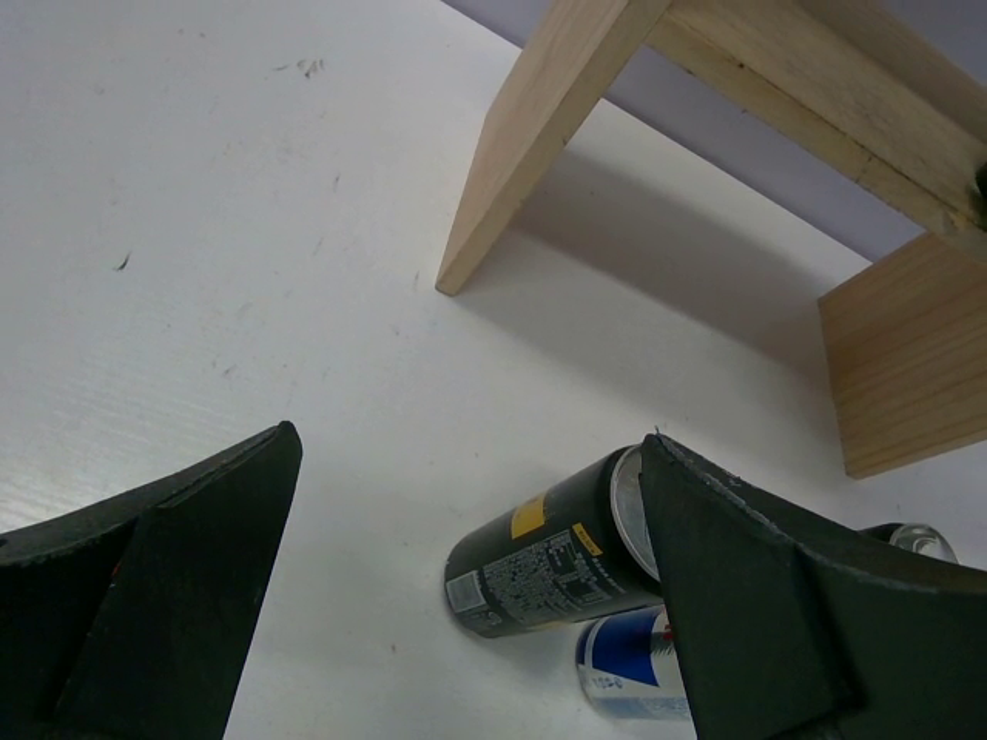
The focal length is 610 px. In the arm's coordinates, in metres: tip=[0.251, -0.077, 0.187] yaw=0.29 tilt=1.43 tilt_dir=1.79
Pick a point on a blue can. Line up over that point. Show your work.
Blue can: at (634, 666)
Where the gripper would land: (309, 578)
Error right in the picture ≈ 0.147 m
Error up in the picture ≈ -0.036 m
Picture right, in the arm's axes = (cos(yaw), sin(yaw)) = (cos(0.29), sin(0.29)) = (0.958, 0.286)
Picture up, in the arm's axes = (-sin(yaw), cos(yaw)) = (-0.286, 0.958)
Move = error right * picture right + error up * picture up = 0.147 * (0.958, 0.286) + (-0.036) * (-0.286, 0.958) = (0.151, 0.008) m
Goal = tip + move = (0.251, -0.077) + (0.151, 0.008) = (0.402, -0.069) m
Distance to move = sqrt(0.151^2 + 0.008^2) = 0.151 m
Lined up already (within 0.02 m)? 0.151 >= 0.02, so no
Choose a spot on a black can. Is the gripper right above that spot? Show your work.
Black can: at (549, 557)
Where the gripper would land: (309, 578)
Error right in the picture ≈ 0.069 m
Error up in the picture ≈ -0.004 m
Picture right, in the arm's axes = (cos(yaw), sin(yaw)) = (cos(0.29), sin(0.29)) = (0.958, 0.286)
Picture up, in the arm's axes = (-sin(yaw), cos(yaw)) = (-0.286, 0.958)
Move = error right * picture right + error up * picture up = 0.069 * (0.958, 0.286) + (-0.004) * (-0.286, 0.958) = (0.067, 0.016) m
Goal = tip + move = (0.251, -0.077) + (0.067, 0.016) = (0.318, -0.061) m
Distance to move = sqrt(0.067^2 + 0.016^2) = 0.069 m
Lined up (within 0.02 m)? 0.069 >= 0.02, so no
